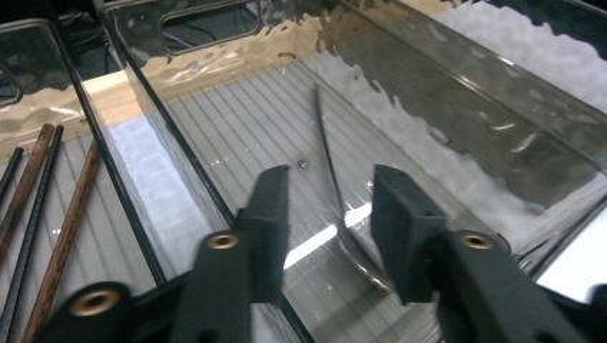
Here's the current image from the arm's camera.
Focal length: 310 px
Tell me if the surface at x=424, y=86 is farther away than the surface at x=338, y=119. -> No.
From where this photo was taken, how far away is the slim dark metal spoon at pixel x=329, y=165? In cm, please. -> 22.6
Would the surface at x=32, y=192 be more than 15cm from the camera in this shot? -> Yes.
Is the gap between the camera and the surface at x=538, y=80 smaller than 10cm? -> No.
